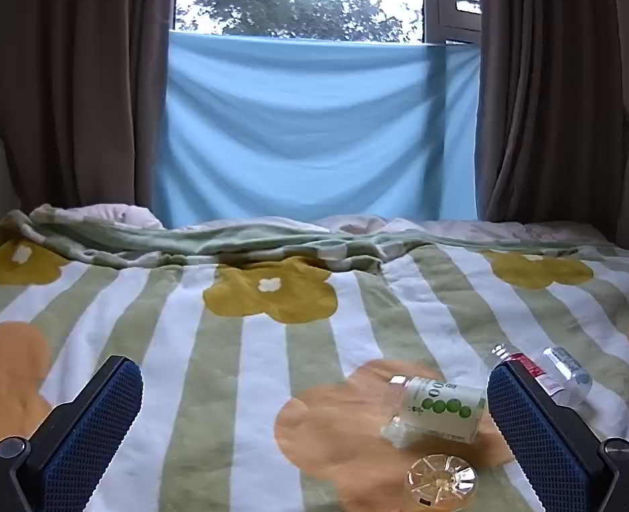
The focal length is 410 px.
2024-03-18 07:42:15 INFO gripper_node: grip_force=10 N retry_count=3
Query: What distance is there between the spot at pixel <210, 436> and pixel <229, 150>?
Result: 100.2 cm
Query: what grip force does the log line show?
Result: 10 N
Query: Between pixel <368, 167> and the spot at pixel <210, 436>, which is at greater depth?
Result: Pixel <368, 167>
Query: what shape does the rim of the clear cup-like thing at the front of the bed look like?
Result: round
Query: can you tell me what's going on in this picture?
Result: a gripper is held over a bed with a striped, flowery cover that has a few clear bottles and a clear cup-like thing lying on it, with a blue cloth and dark curtains at the window behind.
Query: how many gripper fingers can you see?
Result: two
